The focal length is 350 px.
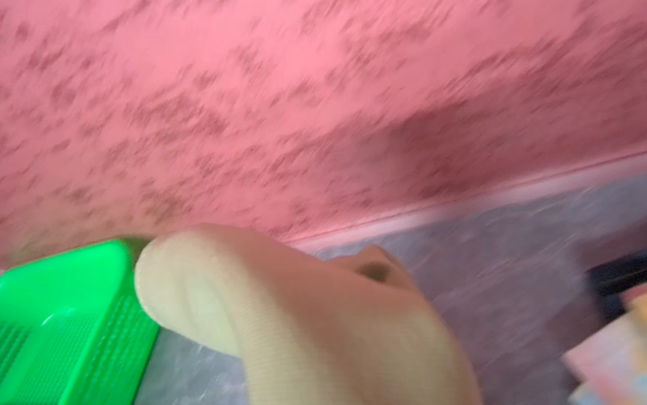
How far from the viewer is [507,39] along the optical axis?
236mm

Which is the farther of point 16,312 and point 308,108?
point 16,312

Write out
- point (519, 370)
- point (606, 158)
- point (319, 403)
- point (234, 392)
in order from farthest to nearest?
point (234, 392) > point (606, 158) > point (519, 370) > point (319, 403)

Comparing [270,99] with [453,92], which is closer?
[453,92]

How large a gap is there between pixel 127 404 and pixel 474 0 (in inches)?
20.26

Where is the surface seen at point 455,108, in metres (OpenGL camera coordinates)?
(0.108, 0.072, -0.283)

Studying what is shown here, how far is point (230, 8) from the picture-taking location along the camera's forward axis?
23.7cm

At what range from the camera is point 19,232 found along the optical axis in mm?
499

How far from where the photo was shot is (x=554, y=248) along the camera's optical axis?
0.942ft

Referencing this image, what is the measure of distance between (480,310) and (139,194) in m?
0.372

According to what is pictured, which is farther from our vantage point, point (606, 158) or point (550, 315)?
point (606, 158)

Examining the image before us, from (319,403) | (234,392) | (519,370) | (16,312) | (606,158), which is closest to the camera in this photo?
(319,403)

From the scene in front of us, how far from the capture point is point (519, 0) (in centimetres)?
21.6

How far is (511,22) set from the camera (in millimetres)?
227

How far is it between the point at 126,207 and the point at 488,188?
0.409 metres

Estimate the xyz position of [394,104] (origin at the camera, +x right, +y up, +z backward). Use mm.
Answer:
(59, 74, -284)

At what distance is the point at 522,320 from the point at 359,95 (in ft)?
0.698

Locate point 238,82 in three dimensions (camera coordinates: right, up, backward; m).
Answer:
(-0.066, 0.087, -0.281)

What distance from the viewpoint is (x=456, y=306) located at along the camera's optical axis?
0.303m

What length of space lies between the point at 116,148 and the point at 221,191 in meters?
0.105

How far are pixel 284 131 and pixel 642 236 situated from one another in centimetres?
29.9

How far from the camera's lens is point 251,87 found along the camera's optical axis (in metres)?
0.283

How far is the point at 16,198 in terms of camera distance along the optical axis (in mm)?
434
